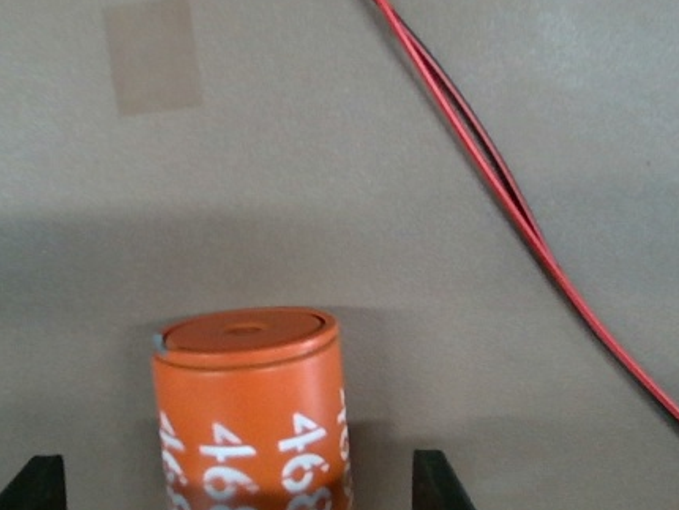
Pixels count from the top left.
**Question:** is there an orange cylinder here
(yes/no)
**Answer:** yes

